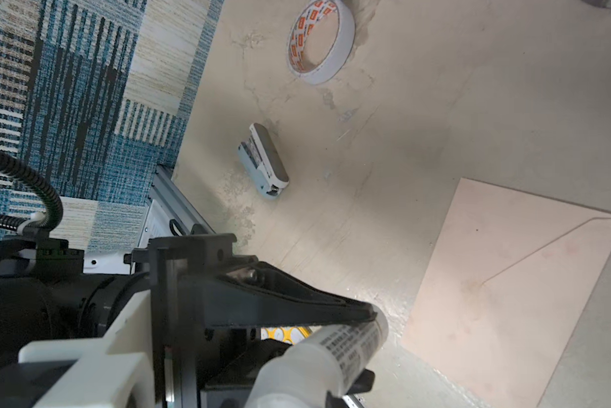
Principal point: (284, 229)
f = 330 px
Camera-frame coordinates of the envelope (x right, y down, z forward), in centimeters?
[19.1, 1.3, 26.5]
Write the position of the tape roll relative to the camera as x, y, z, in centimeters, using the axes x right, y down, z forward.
[5.2, -25.9, 40.4]
